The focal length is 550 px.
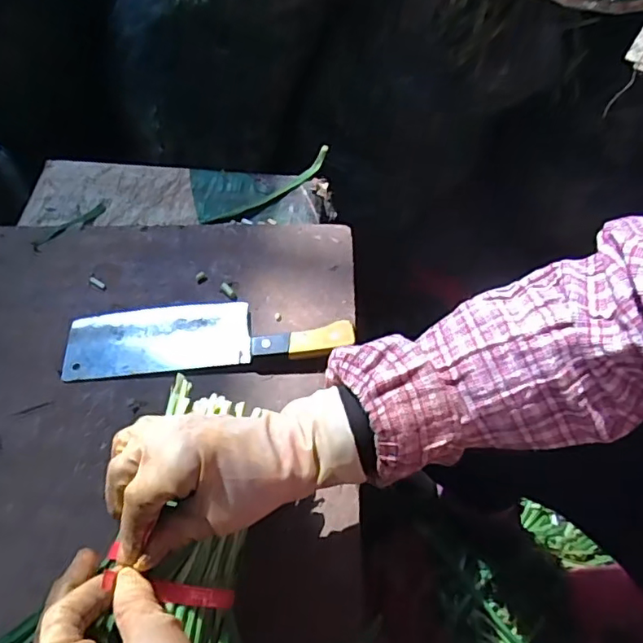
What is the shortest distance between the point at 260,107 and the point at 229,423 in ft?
2.090

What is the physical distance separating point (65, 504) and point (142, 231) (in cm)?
28.7

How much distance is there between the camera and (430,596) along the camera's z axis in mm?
652

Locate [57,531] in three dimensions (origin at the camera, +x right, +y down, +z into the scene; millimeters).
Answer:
(-209, 166, 437)

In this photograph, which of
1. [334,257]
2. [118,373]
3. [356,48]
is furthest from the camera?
[356,48]

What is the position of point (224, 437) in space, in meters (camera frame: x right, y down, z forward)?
(-0.059, 0.070, 0.333)

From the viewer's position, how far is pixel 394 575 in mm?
664

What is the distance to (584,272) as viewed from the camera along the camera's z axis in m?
0.343

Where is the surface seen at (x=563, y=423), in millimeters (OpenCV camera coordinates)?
(153, 65, 350)

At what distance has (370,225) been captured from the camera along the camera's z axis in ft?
3.168

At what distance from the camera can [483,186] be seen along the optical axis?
0.904 m

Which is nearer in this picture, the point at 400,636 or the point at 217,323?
the point at 217,323

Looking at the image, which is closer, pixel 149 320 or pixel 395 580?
pixel 149 320

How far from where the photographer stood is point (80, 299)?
0.550 meters

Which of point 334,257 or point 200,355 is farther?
point 334,257

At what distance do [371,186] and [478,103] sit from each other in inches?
8.57

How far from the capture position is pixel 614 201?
0.900 metres

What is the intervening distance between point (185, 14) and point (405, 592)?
0.800 meters

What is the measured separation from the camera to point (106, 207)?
2.049ft

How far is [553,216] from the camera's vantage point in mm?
931

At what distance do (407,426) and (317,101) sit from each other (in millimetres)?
616

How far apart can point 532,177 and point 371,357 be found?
2.144 feet

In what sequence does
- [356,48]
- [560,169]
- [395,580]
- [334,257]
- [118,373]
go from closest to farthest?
[118,373], [334,257], [395,580], [356,48], [560,169]
